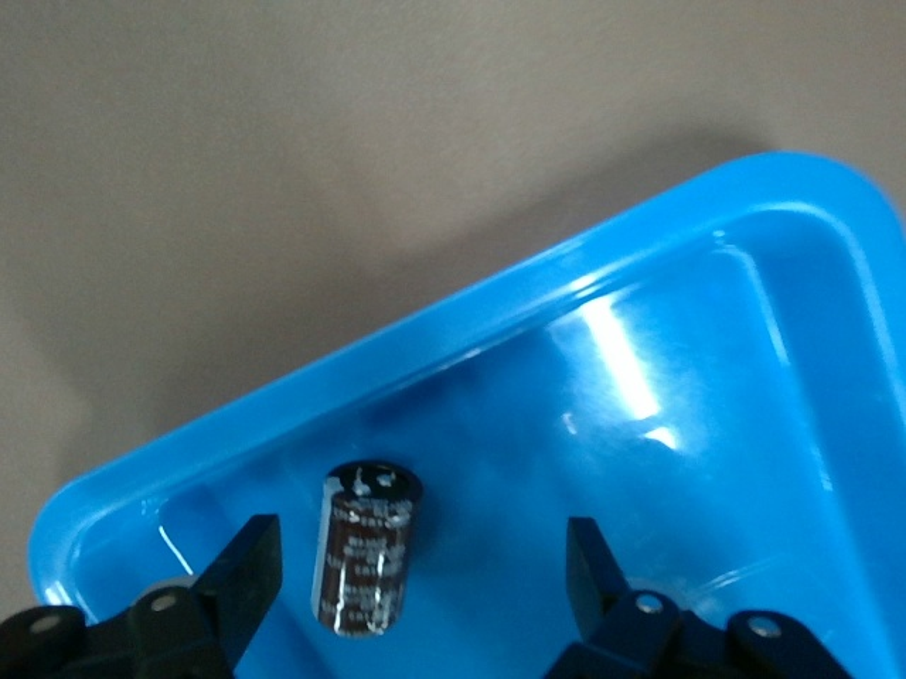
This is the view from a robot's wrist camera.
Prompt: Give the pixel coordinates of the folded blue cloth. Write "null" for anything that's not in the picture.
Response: null

